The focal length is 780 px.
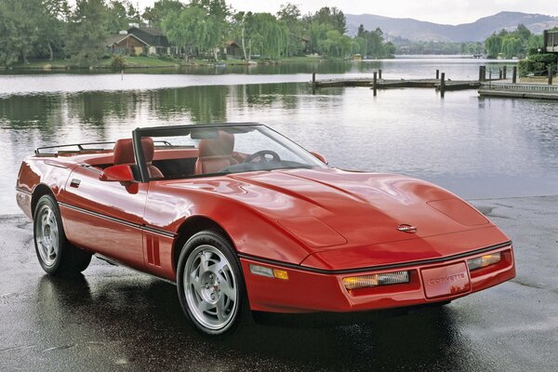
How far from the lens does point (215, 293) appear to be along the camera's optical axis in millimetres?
4867

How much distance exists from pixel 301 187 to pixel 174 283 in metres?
1.07

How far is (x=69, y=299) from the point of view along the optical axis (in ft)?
19.6

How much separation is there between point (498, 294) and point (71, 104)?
1692 inches

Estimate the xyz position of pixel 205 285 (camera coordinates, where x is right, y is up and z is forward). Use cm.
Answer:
(-46, -63, 492)

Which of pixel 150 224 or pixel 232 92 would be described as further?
pixel 232 92

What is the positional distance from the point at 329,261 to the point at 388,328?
1109 mm

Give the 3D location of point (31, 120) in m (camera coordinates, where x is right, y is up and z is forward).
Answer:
(-10.59, 2.80, 33.34)

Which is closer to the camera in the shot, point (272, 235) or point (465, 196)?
point (272, 235)

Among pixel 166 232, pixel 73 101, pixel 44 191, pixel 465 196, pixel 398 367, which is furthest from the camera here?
pixel 73 101

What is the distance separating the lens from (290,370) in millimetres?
4332

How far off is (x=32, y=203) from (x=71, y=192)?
874mm

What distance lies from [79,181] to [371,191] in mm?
2512

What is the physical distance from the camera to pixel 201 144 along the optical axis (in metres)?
6.01

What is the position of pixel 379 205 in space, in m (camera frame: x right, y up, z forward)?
(0.63, -0.13, 4.88)

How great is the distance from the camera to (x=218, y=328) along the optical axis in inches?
189

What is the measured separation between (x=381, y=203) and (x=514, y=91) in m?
45.5

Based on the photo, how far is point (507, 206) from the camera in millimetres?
10172

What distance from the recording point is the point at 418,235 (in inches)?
179

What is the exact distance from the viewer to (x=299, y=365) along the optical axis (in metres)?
4.42

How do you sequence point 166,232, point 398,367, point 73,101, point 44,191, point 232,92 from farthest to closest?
point 232,92 > point 73,101 > point 44,191 > point 166,232 > point 398,367

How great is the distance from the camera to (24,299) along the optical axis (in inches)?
235

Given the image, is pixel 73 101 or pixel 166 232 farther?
pixel 73 101
